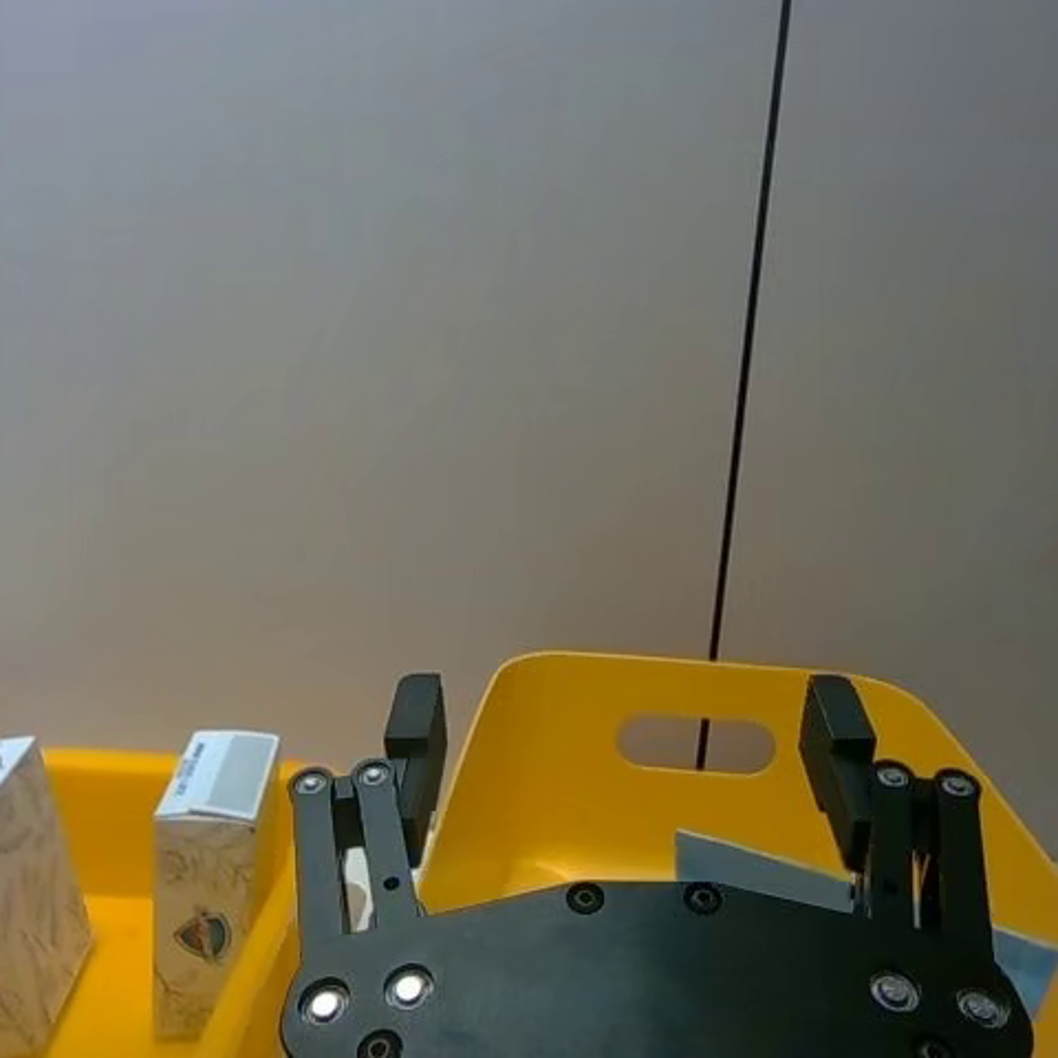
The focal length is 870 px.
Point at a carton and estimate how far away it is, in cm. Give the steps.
Location: (212, 821)
Endpoints: (156, 882), (266, 888)
Apparent size = √((266 - 156)² + (888 - 882)²) = 110 px
Real size ≈ 3.8 cm
Depth = focal length · real size / apparent size = 870 · 3.8 / 110 = 30.1 cm
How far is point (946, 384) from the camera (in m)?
0.417
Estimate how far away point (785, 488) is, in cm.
43.1
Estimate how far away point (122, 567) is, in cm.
44.2
